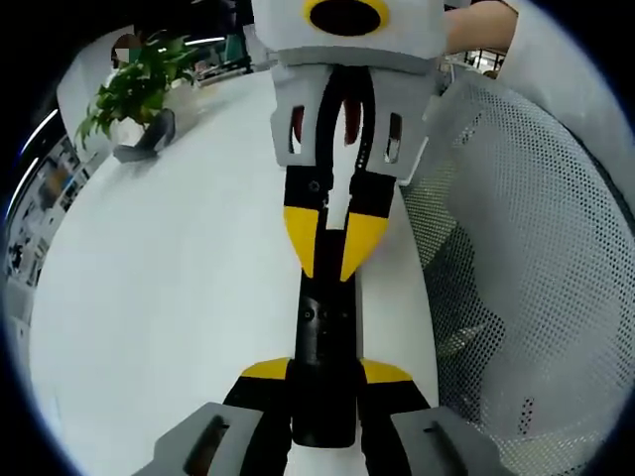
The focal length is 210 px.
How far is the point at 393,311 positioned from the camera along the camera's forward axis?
14.2 centimetres

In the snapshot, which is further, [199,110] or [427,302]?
[199,110]

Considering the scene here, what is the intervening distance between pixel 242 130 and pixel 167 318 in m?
0.333

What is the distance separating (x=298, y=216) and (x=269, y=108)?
1.381 ft

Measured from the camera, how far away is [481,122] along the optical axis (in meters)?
0.137

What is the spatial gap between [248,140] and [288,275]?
0.836 feet

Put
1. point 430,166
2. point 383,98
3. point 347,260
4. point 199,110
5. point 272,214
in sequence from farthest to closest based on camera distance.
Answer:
point 199,110
point 430,166
point 272,214
point 347,260
point 383,98

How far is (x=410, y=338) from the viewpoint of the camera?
5.16 inches

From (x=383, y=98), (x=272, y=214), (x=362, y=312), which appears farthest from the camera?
(x=272, y=214)

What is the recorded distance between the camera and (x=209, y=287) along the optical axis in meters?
0.152

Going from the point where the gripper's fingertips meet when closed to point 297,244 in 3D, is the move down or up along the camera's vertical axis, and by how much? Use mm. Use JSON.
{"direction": "up", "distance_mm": 57}

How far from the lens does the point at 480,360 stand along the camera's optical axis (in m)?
0.141

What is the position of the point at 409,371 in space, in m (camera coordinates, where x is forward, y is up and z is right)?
(0.119, -0.078, 0.055)

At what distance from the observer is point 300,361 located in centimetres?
10.6

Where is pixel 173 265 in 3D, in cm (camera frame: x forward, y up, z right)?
(16.3, -0.9, -15.1)

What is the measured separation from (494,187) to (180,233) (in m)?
0.321

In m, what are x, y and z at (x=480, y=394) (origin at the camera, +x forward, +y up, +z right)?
(0.119, -0.124, 0.137)

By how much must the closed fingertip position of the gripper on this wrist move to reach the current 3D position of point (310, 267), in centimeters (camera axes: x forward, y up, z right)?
(-0.1, 4.3, -0.8)

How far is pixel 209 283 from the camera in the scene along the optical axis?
0.506ft

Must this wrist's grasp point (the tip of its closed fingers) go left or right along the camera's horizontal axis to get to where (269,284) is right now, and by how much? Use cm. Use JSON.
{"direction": "left", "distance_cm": 4.2}

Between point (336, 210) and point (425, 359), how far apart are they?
0.484ft

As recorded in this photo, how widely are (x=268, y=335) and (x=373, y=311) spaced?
76 mm

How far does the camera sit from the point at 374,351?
0.128m

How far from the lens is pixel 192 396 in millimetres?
104

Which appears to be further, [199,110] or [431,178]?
[199,110]

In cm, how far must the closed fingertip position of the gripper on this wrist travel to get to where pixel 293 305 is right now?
3.4
